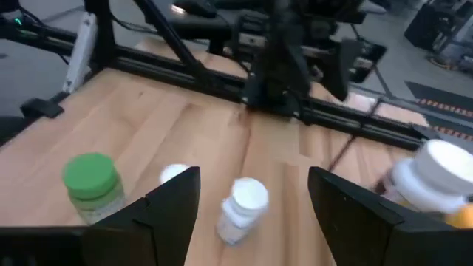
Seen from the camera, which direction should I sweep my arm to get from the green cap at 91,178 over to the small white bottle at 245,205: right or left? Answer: Right.
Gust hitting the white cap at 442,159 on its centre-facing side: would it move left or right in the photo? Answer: Right.
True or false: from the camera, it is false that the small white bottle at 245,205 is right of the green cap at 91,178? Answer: False.
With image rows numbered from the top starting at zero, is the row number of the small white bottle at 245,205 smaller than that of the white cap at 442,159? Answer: No.
